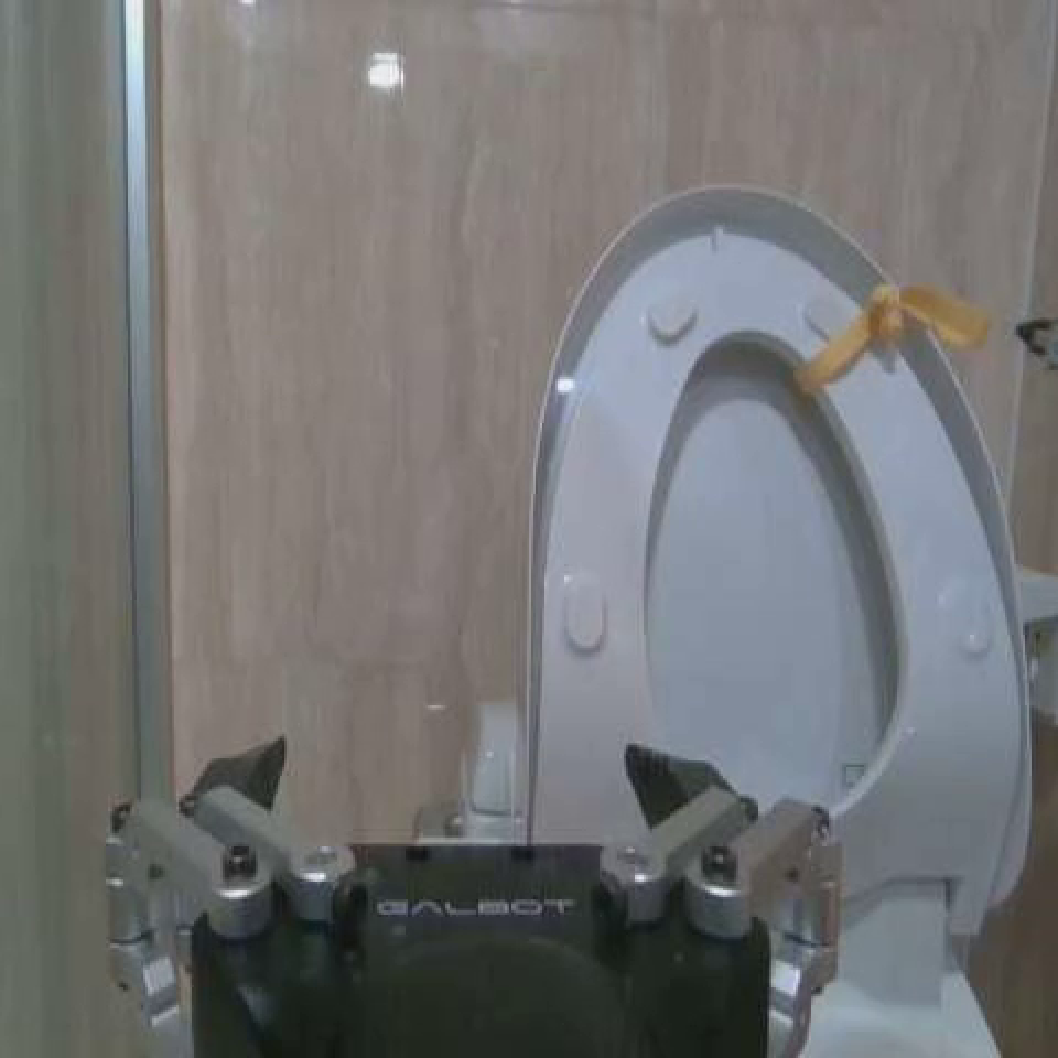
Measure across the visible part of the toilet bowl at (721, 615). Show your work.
True span: about 35.9 cm
Edge pixels: (531, 600), (1018, 640)
Span in pixels = sqrt((1018 - 531)^2 + (640 - 600)^2) = 489 px
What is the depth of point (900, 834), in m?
0.534
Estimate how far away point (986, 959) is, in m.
0.904
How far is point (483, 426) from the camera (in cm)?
85.0
